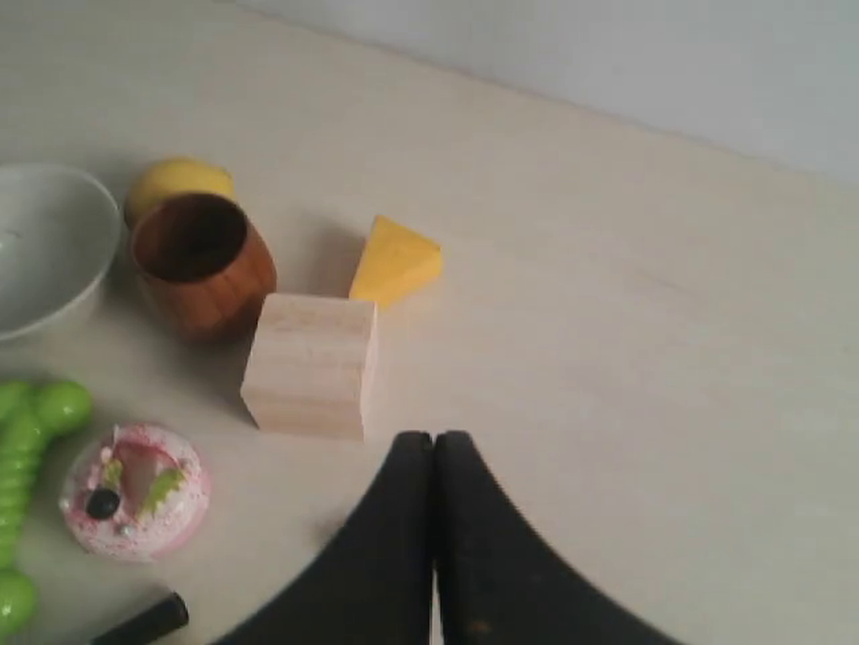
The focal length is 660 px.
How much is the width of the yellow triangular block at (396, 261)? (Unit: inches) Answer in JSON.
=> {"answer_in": 2.0}
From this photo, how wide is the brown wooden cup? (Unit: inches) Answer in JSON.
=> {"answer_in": 2.6}
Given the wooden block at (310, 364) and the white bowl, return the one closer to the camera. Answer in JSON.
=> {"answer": "wooden block"}
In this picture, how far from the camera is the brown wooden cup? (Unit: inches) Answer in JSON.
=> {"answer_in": 16.2}
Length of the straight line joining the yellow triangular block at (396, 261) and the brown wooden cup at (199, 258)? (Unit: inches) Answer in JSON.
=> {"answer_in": 4.8}
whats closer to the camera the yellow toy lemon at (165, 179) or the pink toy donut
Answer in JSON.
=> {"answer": "pink toy donut"}
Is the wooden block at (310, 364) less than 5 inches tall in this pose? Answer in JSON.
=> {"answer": true}
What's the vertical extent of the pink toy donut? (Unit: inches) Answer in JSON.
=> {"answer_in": 1.9}
